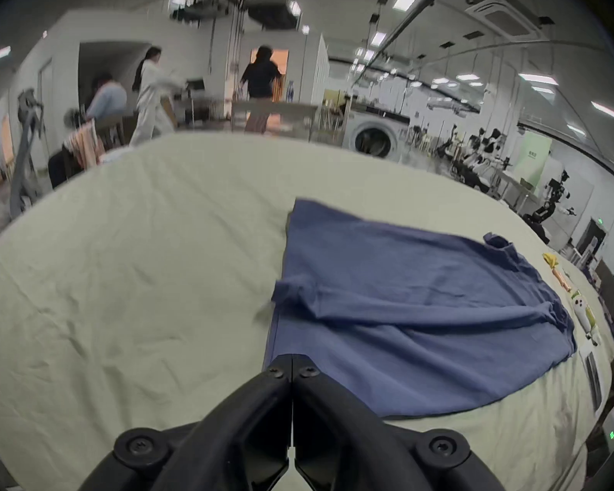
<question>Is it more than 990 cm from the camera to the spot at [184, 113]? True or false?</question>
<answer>False</answer>
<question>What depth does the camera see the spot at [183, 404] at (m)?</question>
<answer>The depth is 0.107 m.</answer>
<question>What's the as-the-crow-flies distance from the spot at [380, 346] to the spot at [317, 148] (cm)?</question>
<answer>Around 73.5 cm.</answer>
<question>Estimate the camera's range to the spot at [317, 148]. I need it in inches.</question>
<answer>It's 29.6 in away.</answer>
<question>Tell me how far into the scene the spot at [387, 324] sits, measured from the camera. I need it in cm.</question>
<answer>17.7 cm.</answer>
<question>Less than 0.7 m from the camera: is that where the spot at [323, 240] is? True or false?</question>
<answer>True</answer>
